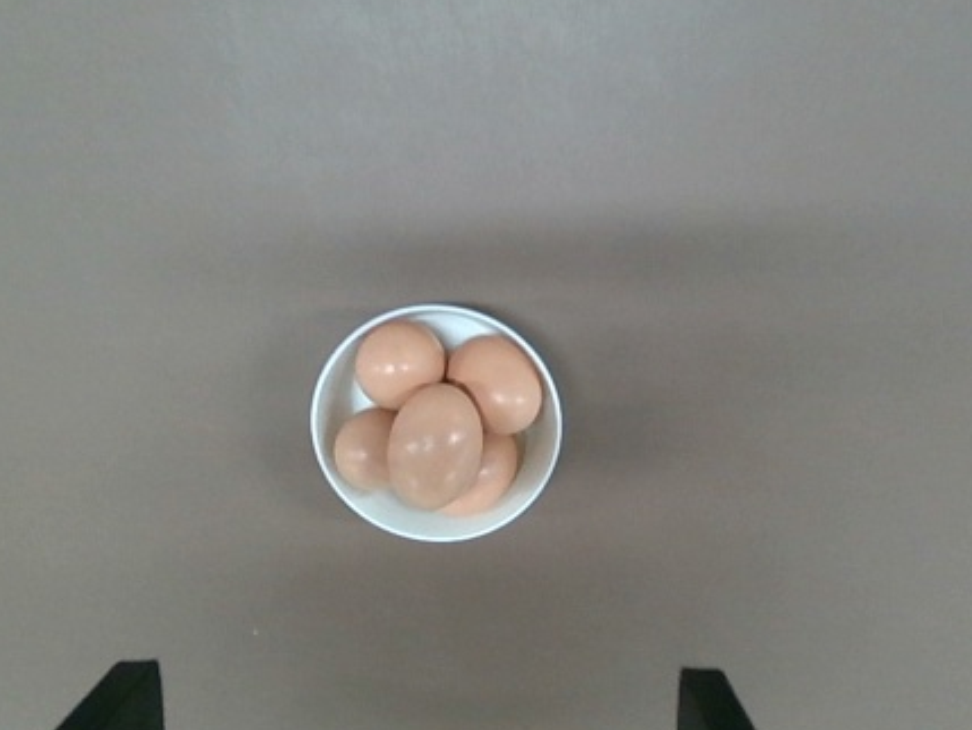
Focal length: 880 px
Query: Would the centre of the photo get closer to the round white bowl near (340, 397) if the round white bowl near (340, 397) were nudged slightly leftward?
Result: no
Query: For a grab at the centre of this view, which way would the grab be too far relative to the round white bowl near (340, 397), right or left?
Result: right
